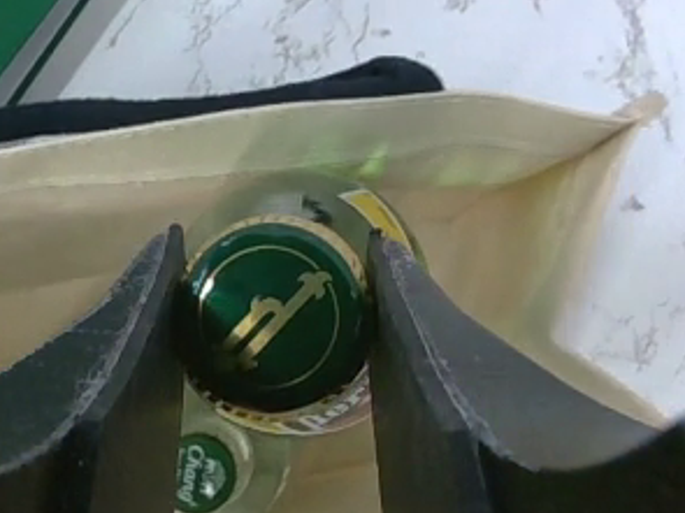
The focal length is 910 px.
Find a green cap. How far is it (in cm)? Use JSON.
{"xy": [277, 314], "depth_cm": 12.3}
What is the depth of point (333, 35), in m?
0.527
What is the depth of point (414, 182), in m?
0.306
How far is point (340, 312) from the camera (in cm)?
10.8
